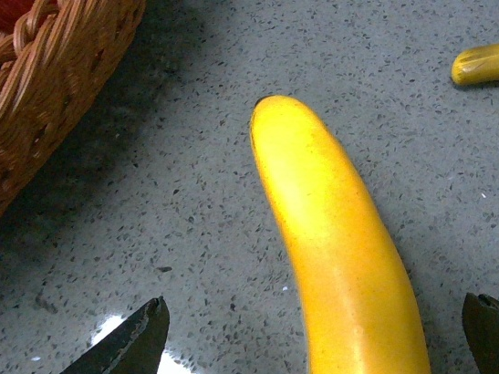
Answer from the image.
Query: Suppose you trimmed away the right half of the picture. Would most of the wicker basket located at (46, 72) remain?
A) no B) yes
Result: B)
Query: Which way must the camera pan, left or right, for the wicker basket located at (46, 72) to arrive at the middle of the frame?
A) right B) left
Result: B)
